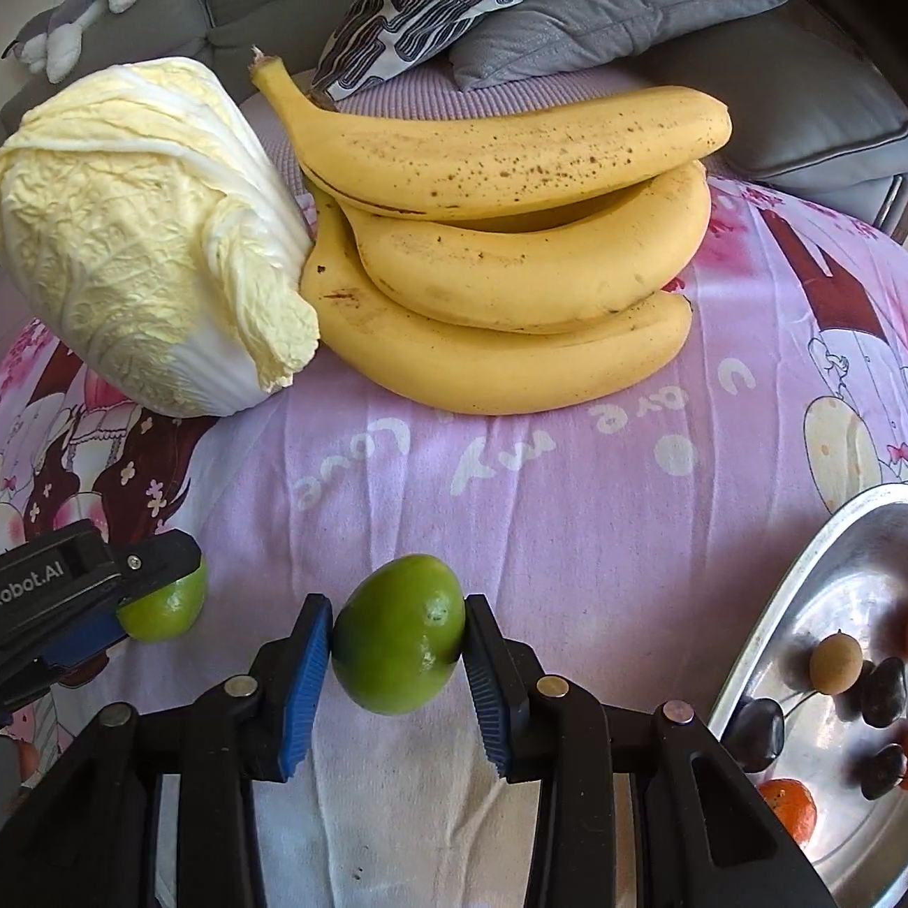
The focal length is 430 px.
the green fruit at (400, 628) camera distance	10.3 centimetres
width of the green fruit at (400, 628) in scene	3.4 centimetres
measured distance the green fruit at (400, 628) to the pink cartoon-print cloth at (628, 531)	9.5 centimetres
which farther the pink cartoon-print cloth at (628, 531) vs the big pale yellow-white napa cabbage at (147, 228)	The pink cartoon-print cloth
